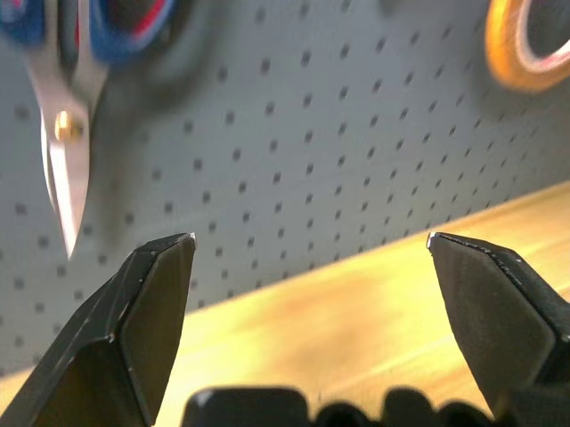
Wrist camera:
Input: please estimate depth for the surface at (471, 161)
(A) 43.7 cm
(B) 29.9 cm
Output: B
Input: Give me the range from the camera to the surface at (133, 396).
(A) 13.3 cm
(B) 6.5 cm
Output: B
Input: What's the camera depth reading for the surface at (190, 116)?
(A) 19.3 cm
(B) 27.7 cm
Output: A
Input: How much larger is the depth of the surface at (433, 106) than that of the surface at (177, 40)?
(A) 4.1 cm
(B) 8.1 cm
(C) 2.1 cm
(D) 15.9 cm
Output: B
Input: If you stretched a string from the surface at (329, 276) straight to the surface at (190, 116), how long would it be?
(A) 6.3 cm
(B) 3.8 cm
(C) 16.9 cm
(D) 10.3 cm
Output: C
Input: i need the depth for the surface at (372, 55)
(A) 38.0 cm
(B) 21.2 cm
Output: B
Input: Distance, the surface at (177, 40) to the surface at (372, 55)?
(A) 23.0 cm
(B) 11.5 cm
Output: B
